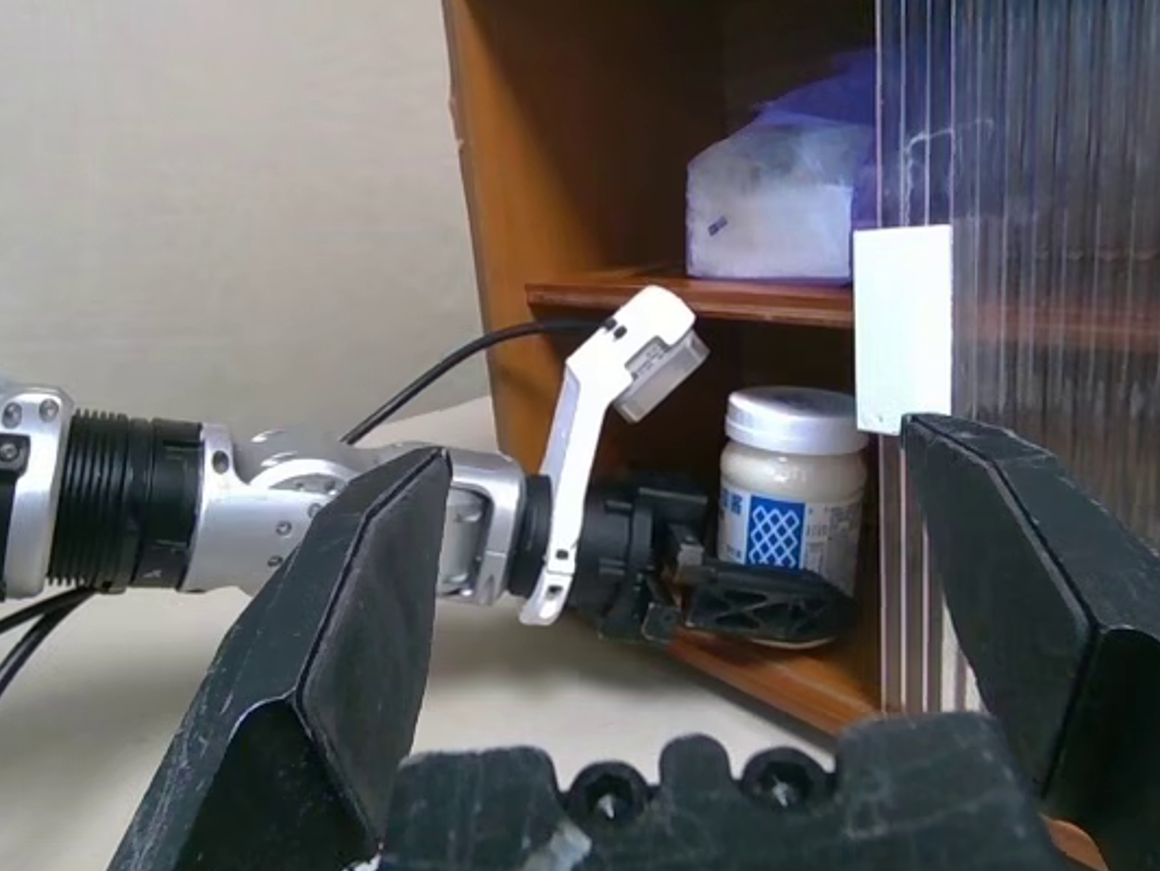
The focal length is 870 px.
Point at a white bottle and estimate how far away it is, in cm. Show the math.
Location: (793, 473)
Endpoints: (721, 477), (863, 495)
Span in pixels = √((863 - 721)² + (495 - 477)²) = 143 px
Physical span ≈ 5.0 cm
Distance = focal length · physical span / span in pixels = 870 · 5.0 / 143 = 30.4 cm
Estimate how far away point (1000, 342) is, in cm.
22.9
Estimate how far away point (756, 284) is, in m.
0.309
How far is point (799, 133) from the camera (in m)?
0.301
